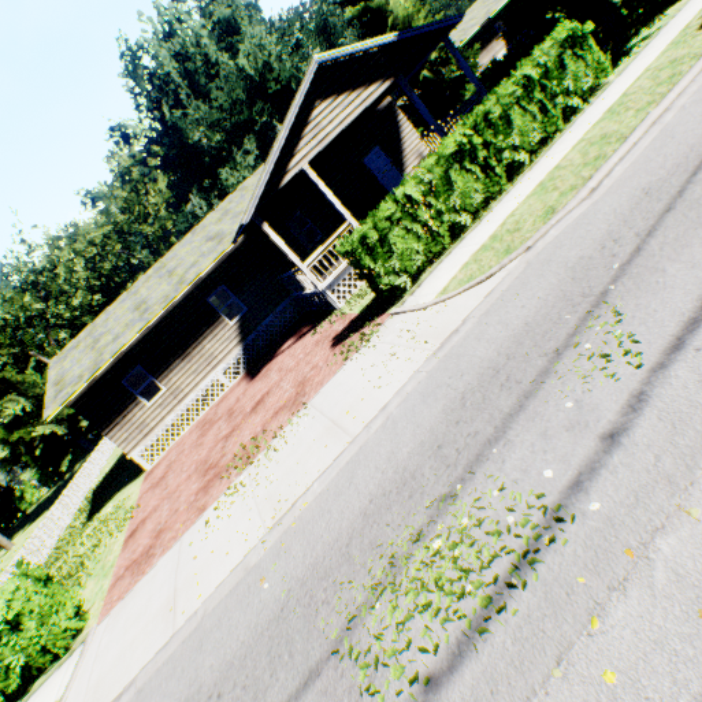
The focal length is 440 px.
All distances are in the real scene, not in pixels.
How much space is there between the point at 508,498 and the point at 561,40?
45.1ft

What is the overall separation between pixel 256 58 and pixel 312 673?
177ft

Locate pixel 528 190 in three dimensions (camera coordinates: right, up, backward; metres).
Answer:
(4.20, 3.83, -10.72)

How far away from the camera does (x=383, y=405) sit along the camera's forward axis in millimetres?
7793

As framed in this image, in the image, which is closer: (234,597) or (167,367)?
(234,597)

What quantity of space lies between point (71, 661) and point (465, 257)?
12086 millimetres

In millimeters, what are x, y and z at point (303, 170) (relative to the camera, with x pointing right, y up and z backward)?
(-1713, 6318, -15042)

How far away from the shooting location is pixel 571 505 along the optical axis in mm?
4017

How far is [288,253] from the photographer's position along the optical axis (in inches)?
592

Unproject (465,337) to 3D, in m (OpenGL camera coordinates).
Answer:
(1.92, 0.24, -7.60)

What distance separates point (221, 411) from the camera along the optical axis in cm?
1724

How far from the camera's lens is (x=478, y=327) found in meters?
7.56

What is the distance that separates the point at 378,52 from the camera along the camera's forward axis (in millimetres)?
15533

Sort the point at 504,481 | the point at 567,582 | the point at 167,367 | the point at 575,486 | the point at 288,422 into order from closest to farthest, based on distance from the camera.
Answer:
the point at 567,582, the point at 575,486, the point at 504,481, the point at 288,422, the point at 167,367

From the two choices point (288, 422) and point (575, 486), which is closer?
point (575, 486)

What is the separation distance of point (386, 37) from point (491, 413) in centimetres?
1489

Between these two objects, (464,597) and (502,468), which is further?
(502,468)

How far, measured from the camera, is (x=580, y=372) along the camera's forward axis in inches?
202

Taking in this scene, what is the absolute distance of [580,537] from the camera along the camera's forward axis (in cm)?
376

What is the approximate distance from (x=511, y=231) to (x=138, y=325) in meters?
14.5

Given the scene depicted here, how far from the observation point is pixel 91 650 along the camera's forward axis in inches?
339

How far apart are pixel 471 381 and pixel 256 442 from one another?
6634mm

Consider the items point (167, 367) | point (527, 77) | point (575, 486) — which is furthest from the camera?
point (167, 367)
